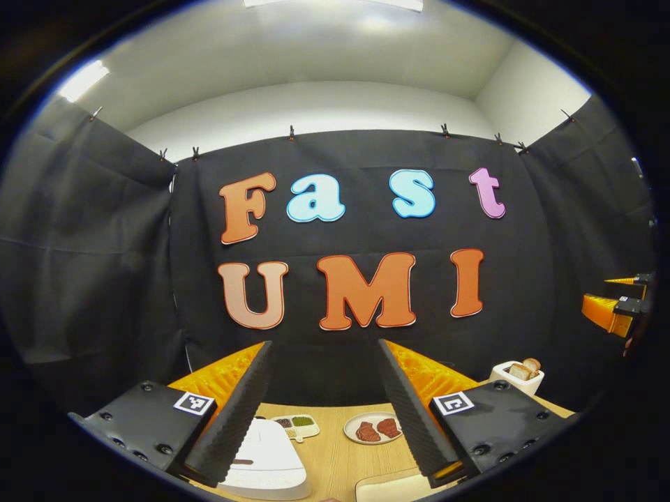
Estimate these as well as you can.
Question: I want to know how far the point at (251, 288) is from the camera. I need it in m. Number only.
Answer: 0.846

Question: What's the as-the-crow-flies distance from the point at (251, 273) to the point at (465, 236)? I need it in m. Number only.
Answer: 0.850

Question: What's the depth to the point at (265, 177)? I need it in m. Number only.
Answer: 0.926

Question: So how far is the point at (225, 277) from the point at (485, 198)? I need it in m. Number only.
Answer: 1.153

Question: For this photo, is the point at (485, 198) or the point at (175, 266) closer to the camera?
Answer: point at (485, 198)

Question: Is the point at (465, 236) in excess of 0.4 m from the lens?
Answer: Yes

Question: distance from camera to the point at (225, 277)? I need it in m. Number only.
Answer: 0.877

